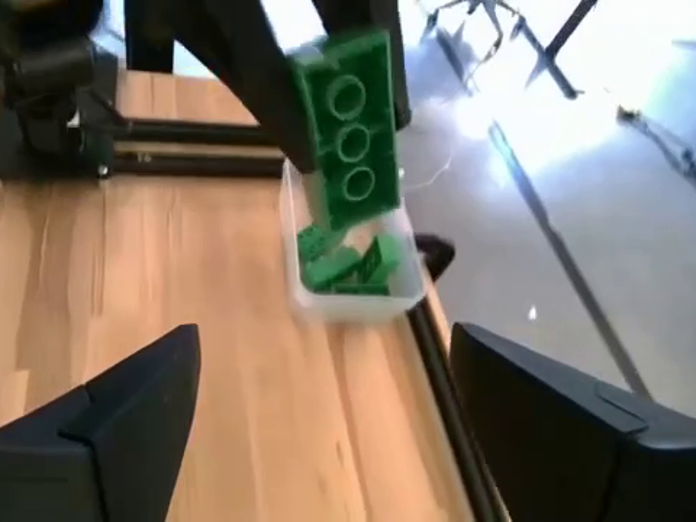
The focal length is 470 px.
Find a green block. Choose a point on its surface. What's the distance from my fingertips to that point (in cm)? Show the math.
Where the fingertips would meet: at (331, 342), depth: about 10.9 cm
Green block: at (340, 65), depth: about 15.2 cm
Ahead = object depth - fingertip depth = 15.2 - 10.9 = 4.3 cm
Right of the fingertips: about 0.7 cm
Down from the fingertips: about -8.2 cm
Straight-line distance = sqrt(ahead^2 + right^2 + down^2) = sqrt(4.3^2 + 0.7^2 + (-8.2)^2) = 9.3 cm
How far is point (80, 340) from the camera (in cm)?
41.4
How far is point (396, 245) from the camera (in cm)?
47.9
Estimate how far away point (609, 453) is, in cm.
6.0
